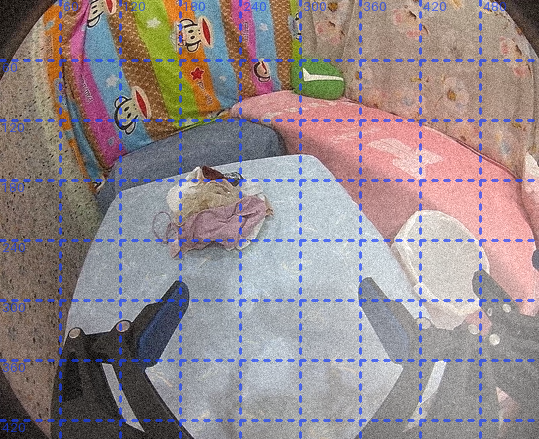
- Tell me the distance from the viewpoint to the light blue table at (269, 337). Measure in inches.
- approx. 9.8 inches
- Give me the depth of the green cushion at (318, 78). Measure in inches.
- approx. 41.9 inches
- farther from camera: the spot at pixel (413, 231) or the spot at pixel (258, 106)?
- the spot at pixel (258, 106)
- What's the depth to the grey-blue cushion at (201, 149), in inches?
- approx. 29.6 inches
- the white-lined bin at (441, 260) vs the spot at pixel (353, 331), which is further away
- the white-lined bin at (441, 260)
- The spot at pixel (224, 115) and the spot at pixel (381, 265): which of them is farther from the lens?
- the spot at pixel (224, 115)
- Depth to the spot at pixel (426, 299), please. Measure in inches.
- approx. 9.7 inches
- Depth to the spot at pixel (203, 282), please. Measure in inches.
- approx. 12.5 inches
